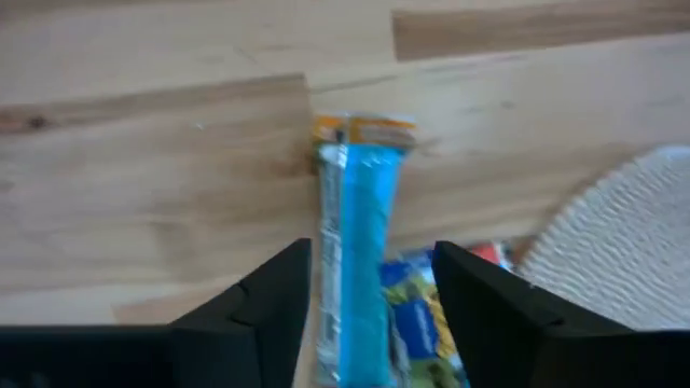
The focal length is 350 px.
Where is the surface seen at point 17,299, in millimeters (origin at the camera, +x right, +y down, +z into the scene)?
(-139, 43, 146)

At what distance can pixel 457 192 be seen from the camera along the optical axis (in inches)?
6.82

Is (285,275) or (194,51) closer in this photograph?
(285,275)

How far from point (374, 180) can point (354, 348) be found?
0.248 feet

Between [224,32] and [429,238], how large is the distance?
0.131 metres

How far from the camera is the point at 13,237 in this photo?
14.1 cm

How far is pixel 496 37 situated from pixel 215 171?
14.3 centimetres

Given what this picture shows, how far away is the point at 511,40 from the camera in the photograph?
0.538 ft

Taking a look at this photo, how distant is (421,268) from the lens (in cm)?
15.3

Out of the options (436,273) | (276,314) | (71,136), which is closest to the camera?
(276,314)

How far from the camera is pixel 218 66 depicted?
14.3 centimetres

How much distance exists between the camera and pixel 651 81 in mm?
181

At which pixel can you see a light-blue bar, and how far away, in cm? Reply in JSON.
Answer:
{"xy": [356, 227], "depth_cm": 14.5}

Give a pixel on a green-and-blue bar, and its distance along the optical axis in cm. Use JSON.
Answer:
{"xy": [419, 324], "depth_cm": 15.5}

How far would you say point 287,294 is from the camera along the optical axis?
0.074 meters

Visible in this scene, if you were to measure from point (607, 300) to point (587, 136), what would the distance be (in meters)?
0.092

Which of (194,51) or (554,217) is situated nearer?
(194,51)

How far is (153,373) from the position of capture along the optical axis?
0.113 ft

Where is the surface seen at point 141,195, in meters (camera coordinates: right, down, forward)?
(-0.087, -0.001, 0.147)
